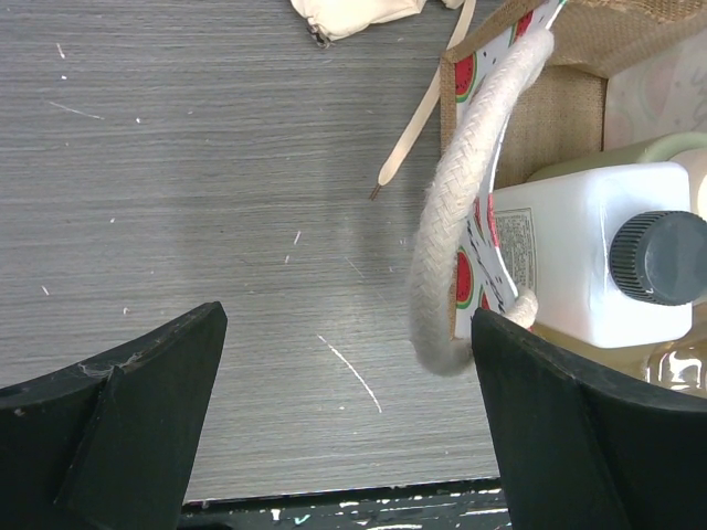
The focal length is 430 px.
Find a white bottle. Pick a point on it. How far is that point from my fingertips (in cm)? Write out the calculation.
Where the fingertips would meet: pixel (347, 316), depth ≈ 14.9 cm
White bottle: pixel (608, 243), depth ≈ 16.9 cm
Forward = object depth - fingertip depth = 16.9 - 14.9 = 2.0 cm
Right of the fingertips ≈ 10.2 cm
Down from the fingertips ≈ -2.6 cm
Straight-line distance = sqrt(forward^2 + right^2 + down^2) = sqrt(2.0^2 + 10.2^2 + (-2.6)^2) = 10.7 cm
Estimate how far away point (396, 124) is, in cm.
31.8
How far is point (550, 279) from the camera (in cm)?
19.4
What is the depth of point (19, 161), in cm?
29.7
